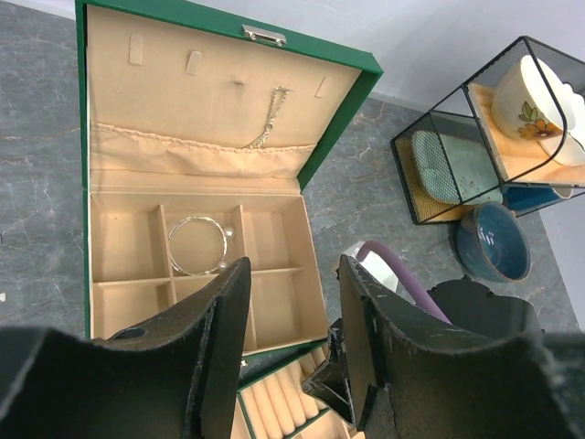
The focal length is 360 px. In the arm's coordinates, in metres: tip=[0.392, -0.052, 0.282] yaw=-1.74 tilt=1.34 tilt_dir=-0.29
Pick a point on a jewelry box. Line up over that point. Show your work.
Jewelry box: pixel (214, 110)
Where the gripper would land: (177, 336)
Gap right in the image ≈ -0.018 m (measured in the arm's xy plane; from this camera angle, the point appears right of the landing spot)
Gap up in the image ≈ 0.172 m
Image right, in the arm's axes = (cos(yaw), sin(yaw)) = (cos(-1.74), sin(-1.74)) = (-0.168, -0.986)
Image up, in the arm's axes = (-sin(yaw), cos(yaw)) = (0.986, -0.168)
Move = gap right * image right + gap up * image up = -0.018 * (-0.168, -0.986) + 0.172 * (0.986, -0.168) = (0.173, -0.011) m
Target = tip + move = (0.392, -0.052) + (0.173, -0.011) = (0.565, -0.063) m
Distance to move = sqrt(0.173^2 + (-0.011)^2) = 0.173 m
Lined up already (within 0.02 m)? 0.173 >= 0.02, so no
